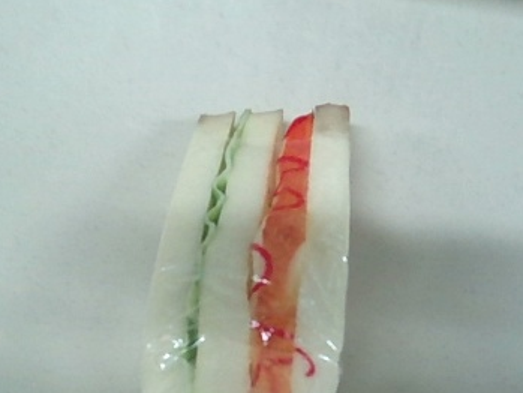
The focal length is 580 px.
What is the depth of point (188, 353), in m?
0.130
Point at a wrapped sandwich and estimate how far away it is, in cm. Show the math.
Location: (248, 351)
Edge pixels: (142, 352), (341, 369)
Apparent size = √((341 − 142)² + (369 − 352)²) = 200 px
Real size ≈ 4.5 cm
Depth = focal length × real size ÷ apparent size = 580 × 4.5 ÷ 200 = 13.1 cm
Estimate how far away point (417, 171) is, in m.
0.207
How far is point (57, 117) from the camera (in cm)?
20.3
